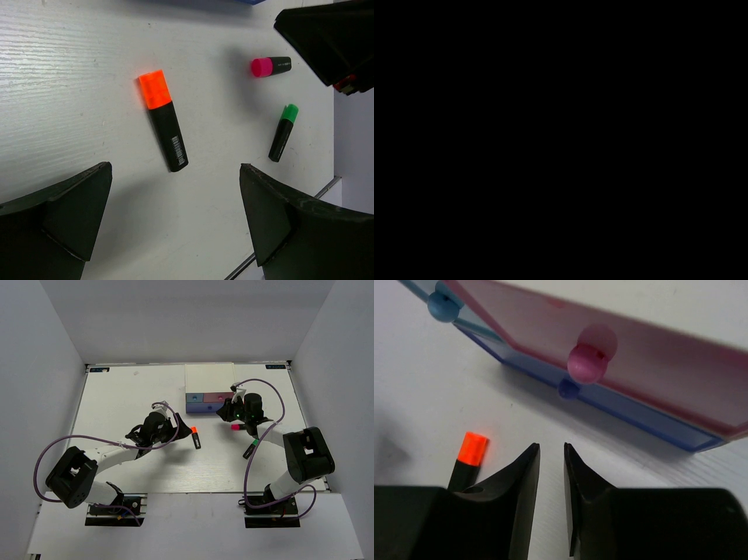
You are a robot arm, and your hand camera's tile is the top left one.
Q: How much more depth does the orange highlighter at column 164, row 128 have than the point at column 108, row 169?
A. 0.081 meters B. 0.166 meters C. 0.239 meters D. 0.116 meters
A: A. 0.081 meters
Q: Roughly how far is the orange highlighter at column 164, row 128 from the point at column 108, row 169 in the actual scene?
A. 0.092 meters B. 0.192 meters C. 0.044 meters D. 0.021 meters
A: A. 0.092 meters
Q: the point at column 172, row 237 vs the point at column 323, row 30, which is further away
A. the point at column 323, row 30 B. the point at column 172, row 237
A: B. the point at column 172, row 237
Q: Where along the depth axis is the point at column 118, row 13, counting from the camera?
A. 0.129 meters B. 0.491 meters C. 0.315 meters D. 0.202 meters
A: D. 0.202 meters
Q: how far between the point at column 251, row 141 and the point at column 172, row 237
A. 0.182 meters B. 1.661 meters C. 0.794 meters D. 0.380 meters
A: A. 0.182 meters
